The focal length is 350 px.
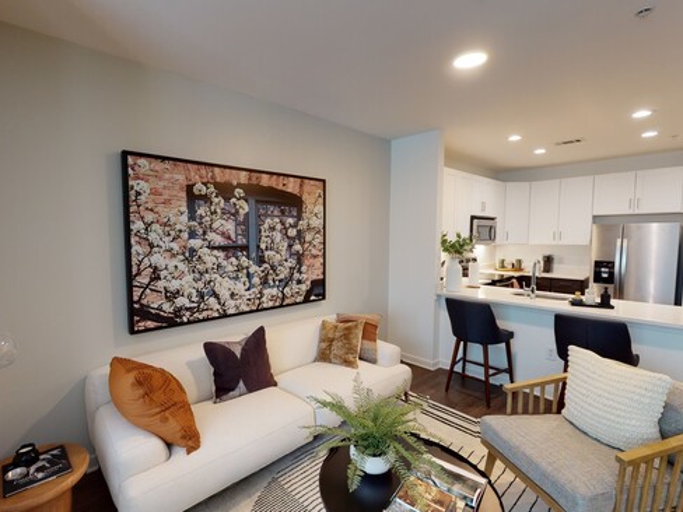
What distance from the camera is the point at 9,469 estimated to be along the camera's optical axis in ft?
4.67

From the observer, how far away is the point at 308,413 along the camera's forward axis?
2227 mm

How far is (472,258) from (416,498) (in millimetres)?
3318

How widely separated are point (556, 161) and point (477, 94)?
3.45 metres

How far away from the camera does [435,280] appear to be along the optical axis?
153 inches

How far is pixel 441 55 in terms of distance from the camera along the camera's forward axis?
2.24 metres

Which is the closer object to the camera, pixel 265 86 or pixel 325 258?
pixel 265 86

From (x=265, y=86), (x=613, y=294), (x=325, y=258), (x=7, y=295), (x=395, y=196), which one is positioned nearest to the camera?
(x=7, y=295)

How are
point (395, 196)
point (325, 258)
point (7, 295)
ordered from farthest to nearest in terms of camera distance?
point (395, 196), point (325, 258), point (7, 295)

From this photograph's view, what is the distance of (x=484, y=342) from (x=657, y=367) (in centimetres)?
117

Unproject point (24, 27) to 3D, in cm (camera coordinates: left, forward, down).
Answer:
(172, 175, -124)

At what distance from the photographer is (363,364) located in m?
2.98

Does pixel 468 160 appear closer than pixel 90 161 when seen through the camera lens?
No

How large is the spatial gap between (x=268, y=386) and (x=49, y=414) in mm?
1300

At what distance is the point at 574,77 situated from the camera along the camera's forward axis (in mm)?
2617

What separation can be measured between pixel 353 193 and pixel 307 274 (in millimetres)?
1058

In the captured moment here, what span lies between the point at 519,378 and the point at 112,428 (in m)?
3.41

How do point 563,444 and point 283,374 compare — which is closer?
point 563,444

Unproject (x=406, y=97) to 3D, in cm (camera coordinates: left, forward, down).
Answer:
(-50, 290, -127)

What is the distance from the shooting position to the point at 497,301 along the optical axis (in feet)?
11.2

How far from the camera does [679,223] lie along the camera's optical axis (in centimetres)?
491

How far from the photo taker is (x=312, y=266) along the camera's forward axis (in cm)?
332

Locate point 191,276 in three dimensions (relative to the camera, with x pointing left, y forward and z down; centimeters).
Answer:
(108, 242, 15)
